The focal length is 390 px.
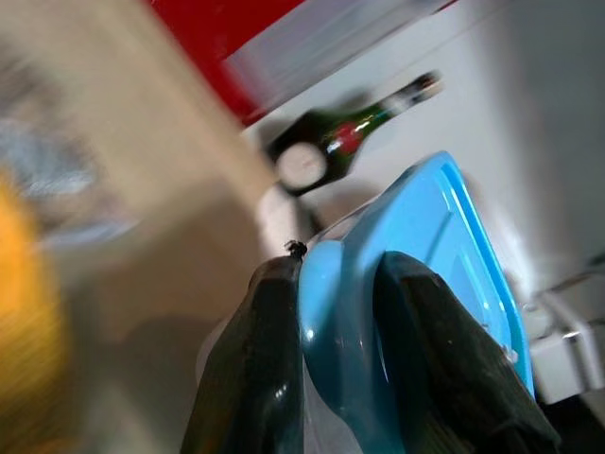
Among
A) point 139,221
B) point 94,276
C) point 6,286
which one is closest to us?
point 6,286

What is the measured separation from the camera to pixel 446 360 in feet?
0.20

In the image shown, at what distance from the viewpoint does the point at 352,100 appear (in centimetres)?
55.3

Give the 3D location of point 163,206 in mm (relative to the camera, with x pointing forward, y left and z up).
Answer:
(203, 76, 10)

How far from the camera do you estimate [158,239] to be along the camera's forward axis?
186mm

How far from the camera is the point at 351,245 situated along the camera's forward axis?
3.84 inches

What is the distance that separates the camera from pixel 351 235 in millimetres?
102

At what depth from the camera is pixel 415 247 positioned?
0.14 meters

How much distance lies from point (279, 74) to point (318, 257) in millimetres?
286

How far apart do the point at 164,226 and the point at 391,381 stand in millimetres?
153

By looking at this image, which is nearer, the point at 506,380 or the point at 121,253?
the point at 506,380

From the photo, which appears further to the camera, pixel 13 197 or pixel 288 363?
pixel 13 197

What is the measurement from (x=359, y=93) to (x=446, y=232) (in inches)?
16.19

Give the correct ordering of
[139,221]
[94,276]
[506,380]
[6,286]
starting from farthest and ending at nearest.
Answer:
[139,221]
[94,276]
[6,286]
[506,380]

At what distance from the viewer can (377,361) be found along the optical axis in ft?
0.26

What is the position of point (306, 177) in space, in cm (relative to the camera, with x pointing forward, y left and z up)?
(46.8, 0.0, 5.9)

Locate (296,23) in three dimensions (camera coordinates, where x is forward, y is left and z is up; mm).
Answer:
(309, 9, 164)

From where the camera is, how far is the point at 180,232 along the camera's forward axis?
209 mm

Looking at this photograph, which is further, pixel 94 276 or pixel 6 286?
pixel 94 276

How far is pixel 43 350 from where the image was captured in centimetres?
8.2

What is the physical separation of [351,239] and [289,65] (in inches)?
10.79

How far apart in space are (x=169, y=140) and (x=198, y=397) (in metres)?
0.21
